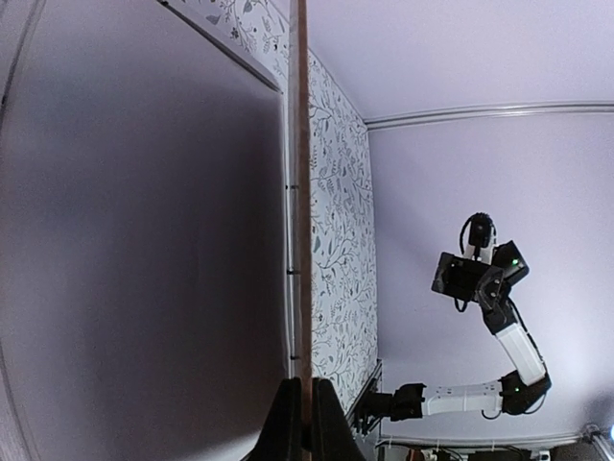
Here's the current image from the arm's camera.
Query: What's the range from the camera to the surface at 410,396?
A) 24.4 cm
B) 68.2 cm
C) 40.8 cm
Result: B
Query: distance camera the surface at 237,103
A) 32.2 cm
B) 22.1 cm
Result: A
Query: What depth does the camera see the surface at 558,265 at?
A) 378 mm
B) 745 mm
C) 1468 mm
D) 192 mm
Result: B
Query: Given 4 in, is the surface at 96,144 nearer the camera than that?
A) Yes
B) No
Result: B
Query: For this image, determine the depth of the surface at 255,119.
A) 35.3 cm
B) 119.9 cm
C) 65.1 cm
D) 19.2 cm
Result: A
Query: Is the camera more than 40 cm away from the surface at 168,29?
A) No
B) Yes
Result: A
